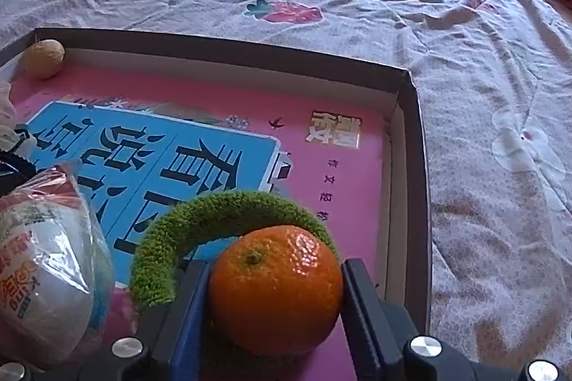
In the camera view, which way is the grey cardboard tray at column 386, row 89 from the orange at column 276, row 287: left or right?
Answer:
right
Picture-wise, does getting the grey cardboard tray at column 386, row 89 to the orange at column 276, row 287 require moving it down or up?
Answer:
down
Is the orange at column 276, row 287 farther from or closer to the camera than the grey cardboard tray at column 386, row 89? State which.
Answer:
closer
